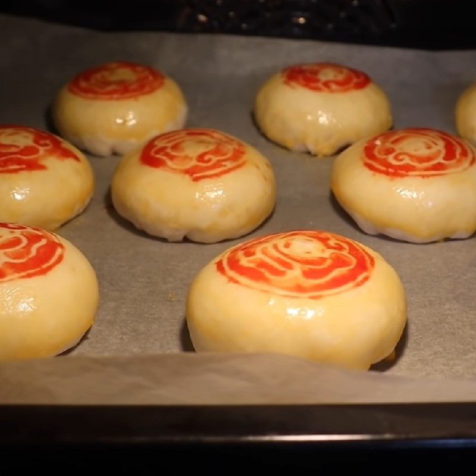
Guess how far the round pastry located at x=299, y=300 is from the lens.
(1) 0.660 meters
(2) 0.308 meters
2
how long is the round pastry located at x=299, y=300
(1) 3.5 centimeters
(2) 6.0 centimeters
2
